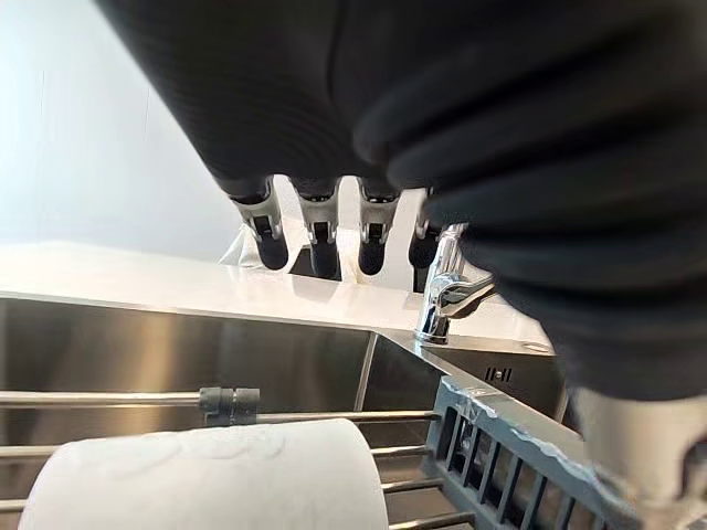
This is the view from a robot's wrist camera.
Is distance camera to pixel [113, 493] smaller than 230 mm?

Yes

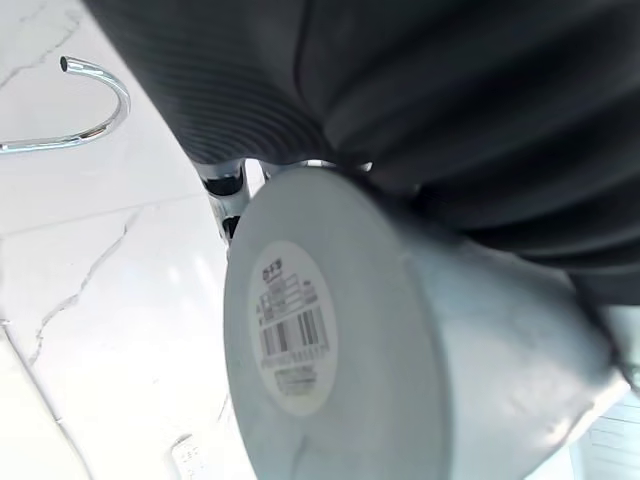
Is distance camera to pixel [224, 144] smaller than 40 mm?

No

